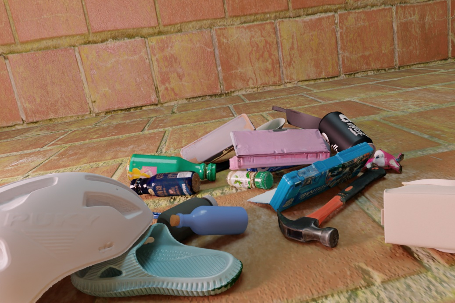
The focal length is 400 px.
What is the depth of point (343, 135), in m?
0.95
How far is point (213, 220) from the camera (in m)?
0.64
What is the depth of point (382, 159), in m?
0.90
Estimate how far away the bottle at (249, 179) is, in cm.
92.2
